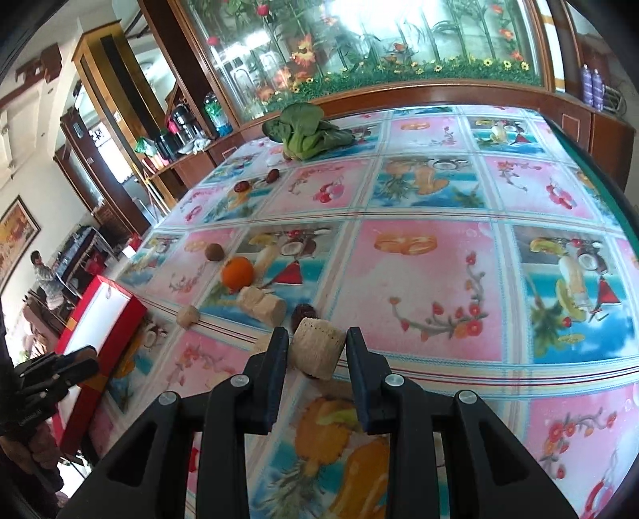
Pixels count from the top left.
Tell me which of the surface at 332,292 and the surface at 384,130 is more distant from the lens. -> the surface at 384,130
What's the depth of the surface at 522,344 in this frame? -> 109 millimetres
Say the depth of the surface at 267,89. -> 1100 millimetres
